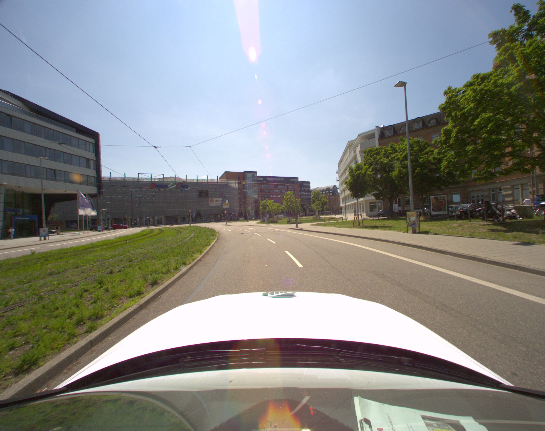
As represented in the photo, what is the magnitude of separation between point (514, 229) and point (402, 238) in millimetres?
5422

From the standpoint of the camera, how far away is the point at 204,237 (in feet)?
54.0

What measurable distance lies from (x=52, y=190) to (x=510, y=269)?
190 ft

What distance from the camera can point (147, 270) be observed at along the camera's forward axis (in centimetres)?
590

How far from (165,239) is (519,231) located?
2195cm

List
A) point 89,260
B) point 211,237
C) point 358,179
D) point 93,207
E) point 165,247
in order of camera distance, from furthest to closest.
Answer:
point 93,207
point 358,179
point 211,237
point 165,247
point 89,260

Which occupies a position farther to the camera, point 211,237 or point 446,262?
point 211,237

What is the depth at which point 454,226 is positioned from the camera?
13.3 metres

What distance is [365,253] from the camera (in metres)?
7.85

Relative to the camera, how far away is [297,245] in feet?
35.4

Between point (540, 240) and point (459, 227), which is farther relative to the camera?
point (459, 227)

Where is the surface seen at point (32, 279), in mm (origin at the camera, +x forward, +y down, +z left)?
(5574, 1751, 6672)

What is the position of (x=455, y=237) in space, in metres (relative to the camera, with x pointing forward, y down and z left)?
(9.37, 1.05, -8.22)

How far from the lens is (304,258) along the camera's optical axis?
7252 mm

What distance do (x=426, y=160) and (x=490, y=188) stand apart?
1882cm

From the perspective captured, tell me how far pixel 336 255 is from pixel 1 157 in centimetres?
5074

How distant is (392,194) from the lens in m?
29.7

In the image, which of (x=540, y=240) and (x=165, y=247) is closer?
(x=540, y=240)

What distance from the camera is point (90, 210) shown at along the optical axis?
31.8m

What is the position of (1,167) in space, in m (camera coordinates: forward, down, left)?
(31.29, -7.13, 42.22)

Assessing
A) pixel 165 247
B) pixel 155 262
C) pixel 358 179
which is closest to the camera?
pixel 155 262

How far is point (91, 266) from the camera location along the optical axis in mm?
6932

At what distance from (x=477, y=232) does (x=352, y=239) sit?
5946 millimetres
